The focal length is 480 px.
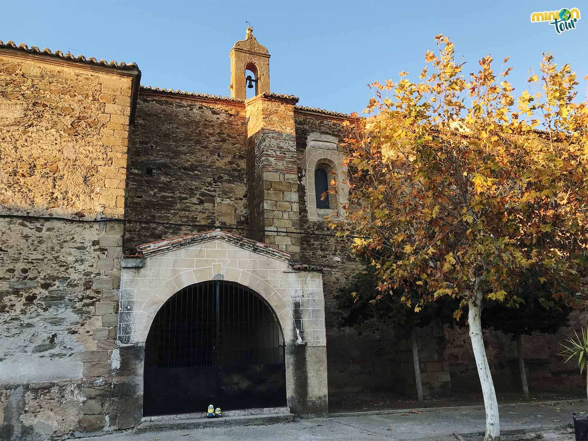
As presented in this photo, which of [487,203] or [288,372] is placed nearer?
[487,203]

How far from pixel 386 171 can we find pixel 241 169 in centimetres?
567

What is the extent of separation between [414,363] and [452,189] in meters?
4.89

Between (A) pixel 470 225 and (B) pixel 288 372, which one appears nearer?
(A) pixel 470 225

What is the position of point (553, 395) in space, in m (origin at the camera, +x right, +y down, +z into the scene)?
(7.11, 4.81, 13.18)

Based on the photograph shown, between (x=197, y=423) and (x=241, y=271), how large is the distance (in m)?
2.77

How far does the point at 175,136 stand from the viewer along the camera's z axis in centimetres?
1321

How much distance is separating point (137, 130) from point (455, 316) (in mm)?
9329

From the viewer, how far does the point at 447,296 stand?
11.1 metres

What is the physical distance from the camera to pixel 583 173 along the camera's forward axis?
738cm

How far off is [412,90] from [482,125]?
129 cm

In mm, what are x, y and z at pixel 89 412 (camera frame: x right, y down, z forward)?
(-3337, 3133, 7852)

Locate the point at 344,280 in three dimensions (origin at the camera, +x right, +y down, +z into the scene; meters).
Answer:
(1.42, 1.69, 13.48)

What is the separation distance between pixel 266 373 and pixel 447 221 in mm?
4321

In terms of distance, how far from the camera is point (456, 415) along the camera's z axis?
31.9ft

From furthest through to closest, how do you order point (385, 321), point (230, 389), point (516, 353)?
1. point (516, 353)
2. point (385, 321)
3. point (230, 389)

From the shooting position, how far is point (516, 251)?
7039 millimetres

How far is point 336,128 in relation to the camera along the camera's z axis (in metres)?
14.7

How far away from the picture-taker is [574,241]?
8133mm

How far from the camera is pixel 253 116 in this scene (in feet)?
44.5

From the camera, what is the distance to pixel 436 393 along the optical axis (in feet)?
38.8

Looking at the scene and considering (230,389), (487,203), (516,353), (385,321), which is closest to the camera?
(487,203)
